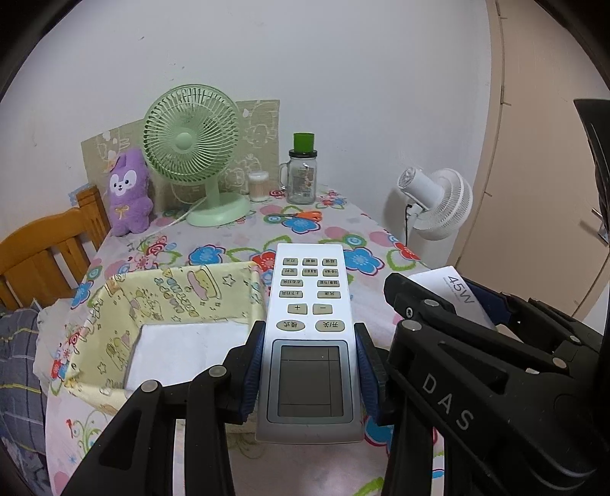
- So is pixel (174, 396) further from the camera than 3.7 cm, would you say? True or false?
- True
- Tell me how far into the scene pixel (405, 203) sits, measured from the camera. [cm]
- ~92.7 cm
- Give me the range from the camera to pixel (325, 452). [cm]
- ~17.4 cm
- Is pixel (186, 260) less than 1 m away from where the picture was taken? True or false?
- True
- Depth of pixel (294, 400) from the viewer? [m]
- ~0.084 m
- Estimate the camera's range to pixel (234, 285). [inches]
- ~10.0 in
